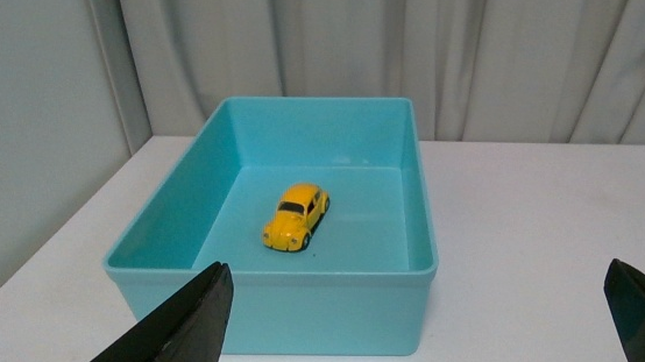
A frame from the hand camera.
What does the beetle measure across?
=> about 4.2 centimetres
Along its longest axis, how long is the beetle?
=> about 7.9 centimetres
